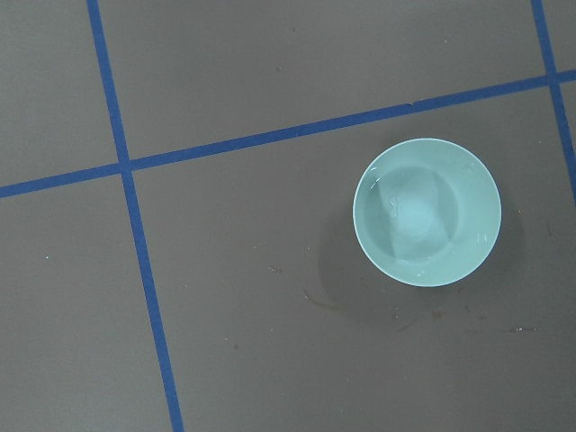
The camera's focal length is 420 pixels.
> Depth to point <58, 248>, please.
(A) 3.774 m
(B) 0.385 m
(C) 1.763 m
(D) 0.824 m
(B) 0.385 m
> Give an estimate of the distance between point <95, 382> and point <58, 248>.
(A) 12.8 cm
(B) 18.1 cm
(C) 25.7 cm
(A) 12.8 cm
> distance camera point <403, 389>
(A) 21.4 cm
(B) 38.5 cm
(B) 38.5 cm
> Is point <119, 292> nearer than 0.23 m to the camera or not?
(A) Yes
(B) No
(B) No
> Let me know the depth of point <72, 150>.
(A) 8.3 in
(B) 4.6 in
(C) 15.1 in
(C) 15.1 in
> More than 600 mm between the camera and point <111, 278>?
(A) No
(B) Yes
(A) No
